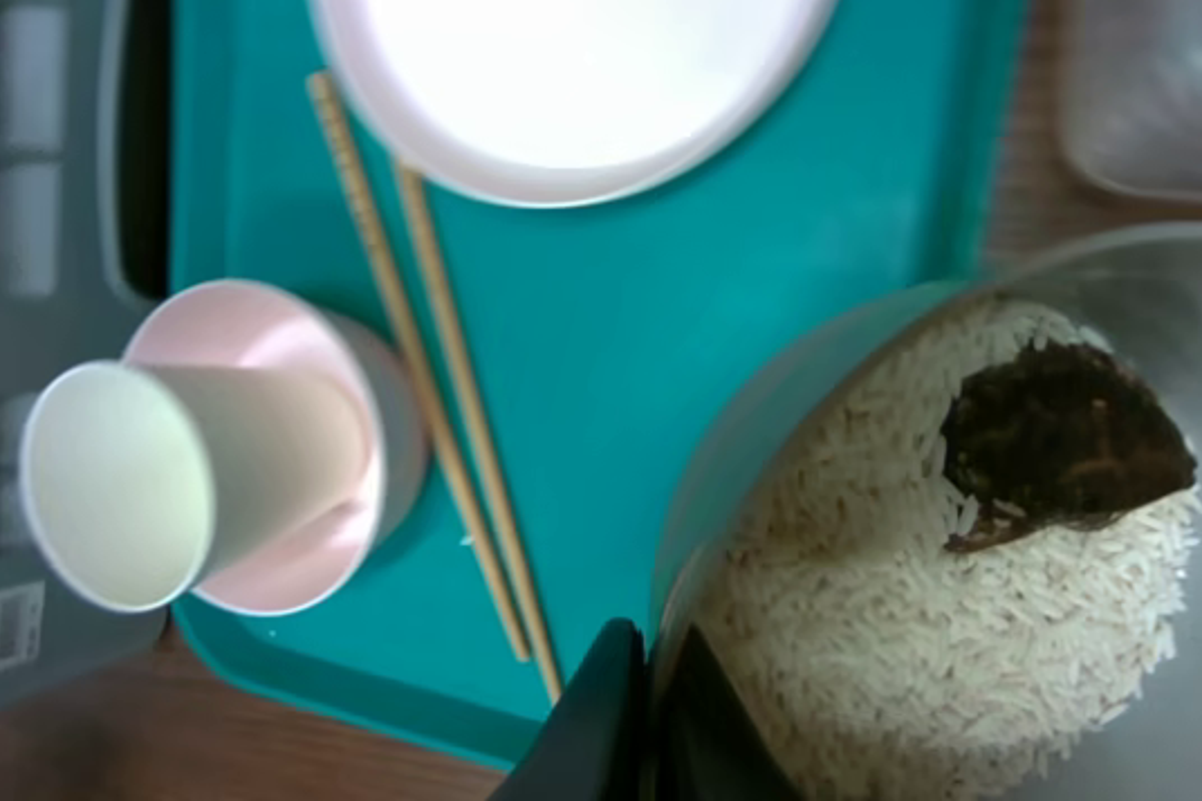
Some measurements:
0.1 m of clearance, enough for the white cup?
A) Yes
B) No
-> A) Yes
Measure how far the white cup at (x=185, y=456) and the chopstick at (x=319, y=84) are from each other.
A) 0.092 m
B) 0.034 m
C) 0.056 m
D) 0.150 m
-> D) 0.150 m
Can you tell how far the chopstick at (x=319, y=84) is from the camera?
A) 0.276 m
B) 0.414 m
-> A) 0.276 m
